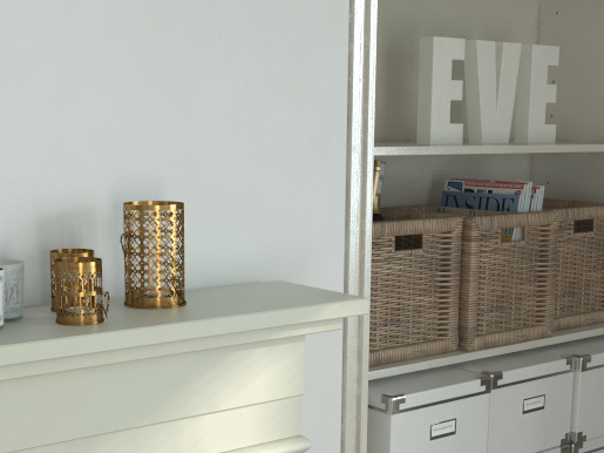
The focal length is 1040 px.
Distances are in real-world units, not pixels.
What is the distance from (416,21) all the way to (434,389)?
0.88 metres

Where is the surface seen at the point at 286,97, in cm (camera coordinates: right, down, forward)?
(-2, -20, 166)

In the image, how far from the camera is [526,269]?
221cm

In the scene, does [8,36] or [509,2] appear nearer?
[8,36]

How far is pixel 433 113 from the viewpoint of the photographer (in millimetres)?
2071

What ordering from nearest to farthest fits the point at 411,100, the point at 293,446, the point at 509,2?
the point at 293,446, the point at 411,100, the point at 509,2

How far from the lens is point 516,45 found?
221cm

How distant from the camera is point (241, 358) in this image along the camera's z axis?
1.43 meters

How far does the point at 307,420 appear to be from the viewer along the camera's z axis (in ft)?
5.74

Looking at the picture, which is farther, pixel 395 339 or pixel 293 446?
pixel 395 339

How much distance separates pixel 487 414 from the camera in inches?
78.7

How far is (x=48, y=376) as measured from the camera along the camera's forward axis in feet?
4.09

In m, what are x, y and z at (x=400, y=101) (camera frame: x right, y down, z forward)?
(0.22, -0.28, 2.35)

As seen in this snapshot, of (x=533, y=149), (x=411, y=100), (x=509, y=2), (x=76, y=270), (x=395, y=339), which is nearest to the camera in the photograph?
(x=76, y=270)

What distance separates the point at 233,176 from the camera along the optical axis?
5.28 ft

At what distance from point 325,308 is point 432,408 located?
545 mm

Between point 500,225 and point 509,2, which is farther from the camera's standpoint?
point 509,2

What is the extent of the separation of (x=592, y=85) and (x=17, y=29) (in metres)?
1.55

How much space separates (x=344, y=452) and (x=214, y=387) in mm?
480

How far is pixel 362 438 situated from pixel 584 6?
1.25m

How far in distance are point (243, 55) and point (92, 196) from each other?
33 cm

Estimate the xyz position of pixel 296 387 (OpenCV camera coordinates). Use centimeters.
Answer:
(-1, 23, 150)

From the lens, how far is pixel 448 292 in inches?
81.1
